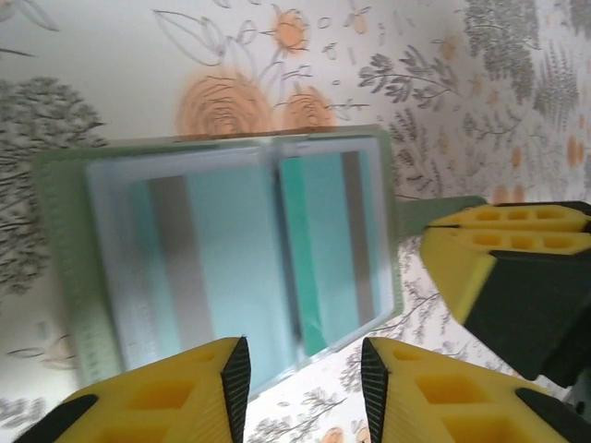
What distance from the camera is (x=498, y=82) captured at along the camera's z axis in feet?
0.964

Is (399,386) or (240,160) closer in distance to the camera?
(399,386)

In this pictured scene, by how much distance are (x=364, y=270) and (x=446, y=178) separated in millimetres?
106

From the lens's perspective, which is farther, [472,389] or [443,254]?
[443,254]

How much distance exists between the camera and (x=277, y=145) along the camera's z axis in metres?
0.149

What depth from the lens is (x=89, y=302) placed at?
10.6 cm

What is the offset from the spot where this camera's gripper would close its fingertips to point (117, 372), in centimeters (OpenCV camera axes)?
(-5.7, 1.2, 1.5)

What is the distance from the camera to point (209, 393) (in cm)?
6.3

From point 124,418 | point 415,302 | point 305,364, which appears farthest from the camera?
point 415,302

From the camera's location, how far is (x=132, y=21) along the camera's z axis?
0.115 m

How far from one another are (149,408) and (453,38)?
276 mm

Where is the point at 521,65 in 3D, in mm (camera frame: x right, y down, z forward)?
(202, -142, 322)

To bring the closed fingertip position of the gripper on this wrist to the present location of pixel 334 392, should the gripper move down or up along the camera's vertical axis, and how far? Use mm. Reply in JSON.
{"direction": "down", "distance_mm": 52}

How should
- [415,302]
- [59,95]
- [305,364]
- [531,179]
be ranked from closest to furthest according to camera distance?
[59,95] → [305,364] → [415,302] → [531,179]

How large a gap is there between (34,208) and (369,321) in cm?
15.4

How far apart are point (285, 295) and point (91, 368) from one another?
7.2 centimetres

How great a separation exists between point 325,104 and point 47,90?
111 millimetres

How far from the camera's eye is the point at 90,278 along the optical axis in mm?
106

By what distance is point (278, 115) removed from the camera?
6.05 inches

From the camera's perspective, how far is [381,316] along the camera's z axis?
0.650 ft

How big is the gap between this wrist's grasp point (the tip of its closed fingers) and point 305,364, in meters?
0.072

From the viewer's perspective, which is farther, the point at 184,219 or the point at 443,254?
the point at 443,254

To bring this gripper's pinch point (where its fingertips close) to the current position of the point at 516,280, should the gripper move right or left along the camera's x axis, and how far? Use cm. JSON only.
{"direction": "right", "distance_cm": 7.9}

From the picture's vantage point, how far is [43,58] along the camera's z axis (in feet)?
0.331

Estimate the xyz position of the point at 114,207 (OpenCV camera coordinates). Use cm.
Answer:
(-5.5, -0.4, 10.6)

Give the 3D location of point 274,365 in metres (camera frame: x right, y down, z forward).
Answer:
(-0.010, 0.059, 0.147)

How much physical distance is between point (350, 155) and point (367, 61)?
55 millimetres
